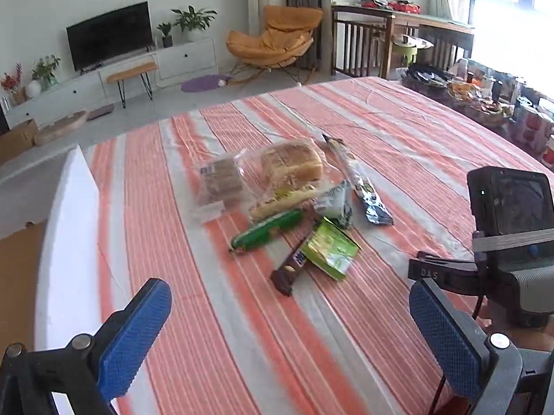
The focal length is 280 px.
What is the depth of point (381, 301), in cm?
26.4
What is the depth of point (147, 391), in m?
0.189
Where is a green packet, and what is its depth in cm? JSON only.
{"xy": [329, 248], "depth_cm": 29.5}
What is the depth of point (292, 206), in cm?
33.8
